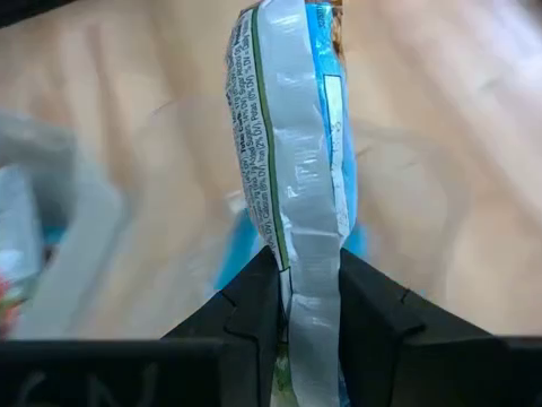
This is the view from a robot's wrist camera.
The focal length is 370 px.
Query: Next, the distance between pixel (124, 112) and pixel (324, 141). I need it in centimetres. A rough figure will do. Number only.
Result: 31
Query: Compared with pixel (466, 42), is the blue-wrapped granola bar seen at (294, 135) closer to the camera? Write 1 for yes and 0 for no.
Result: 1
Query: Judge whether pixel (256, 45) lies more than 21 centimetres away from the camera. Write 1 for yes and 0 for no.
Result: 0
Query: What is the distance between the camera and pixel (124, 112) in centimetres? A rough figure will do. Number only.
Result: 35
